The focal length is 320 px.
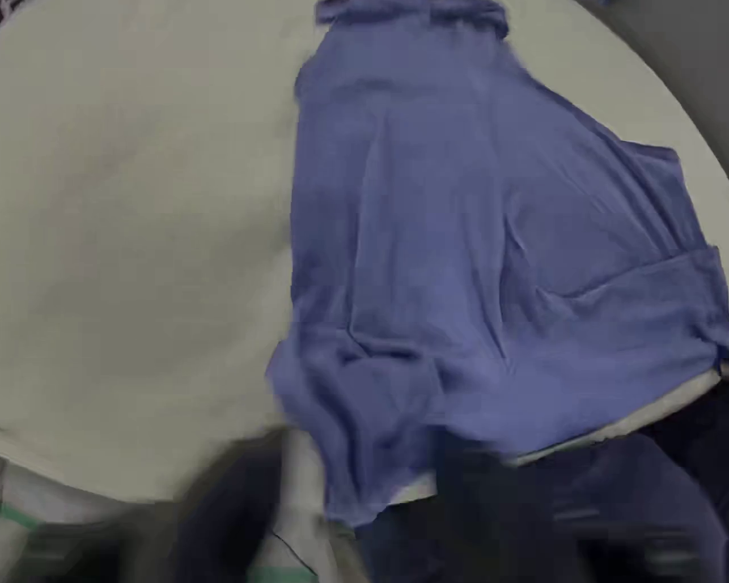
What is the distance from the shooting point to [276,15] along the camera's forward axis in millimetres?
245

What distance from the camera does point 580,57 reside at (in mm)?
347

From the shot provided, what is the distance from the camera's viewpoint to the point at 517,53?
0.290 m

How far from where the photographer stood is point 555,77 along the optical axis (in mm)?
289

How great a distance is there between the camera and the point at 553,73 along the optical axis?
0.959 ft

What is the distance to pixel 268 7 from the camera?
24.2 centimetres

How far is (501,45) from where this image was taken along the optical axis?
29.5cm

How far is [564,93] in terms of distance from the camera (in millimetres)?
281

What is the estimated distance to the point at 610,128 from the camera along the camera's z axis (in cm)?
27.9
